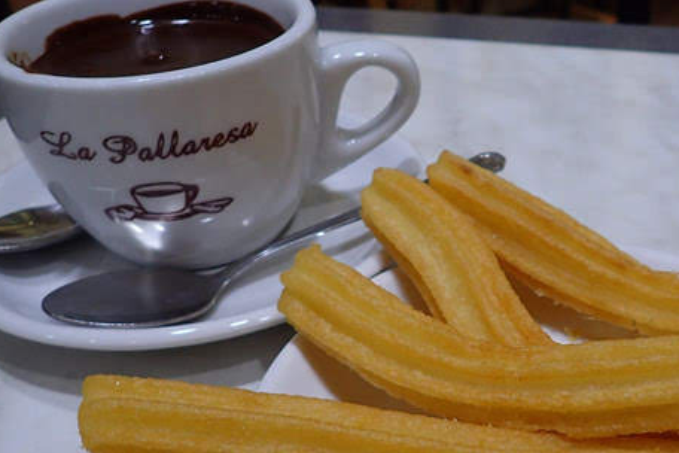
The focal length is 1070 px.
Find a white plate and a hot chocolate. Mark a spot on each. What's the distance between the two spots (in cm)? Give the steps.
White plate: at (82, 257), depth ≈ 32.1 cm
Hot chocolate: at (154, 39), depth ≈ 31.3 cm
Gap across the image ≈ 6.8 cm
Depth gap = 32.1 - 31.3 = 0.8 cm
Total distance = sqrt(gap across the image^2 + depth gap^2) = sqrt(6.8^2 + 0.8^2) = 6.8 cm
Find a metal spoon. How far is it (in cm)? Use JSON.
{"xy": [177, 282], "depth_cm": 29.8}
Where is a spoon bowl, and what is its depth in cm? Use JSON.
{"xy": [26, 230], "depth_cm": 31.3}
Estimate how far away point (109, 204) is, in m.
0.293
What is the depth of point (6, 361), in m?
0.299
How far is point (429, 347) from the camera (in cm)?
24.4
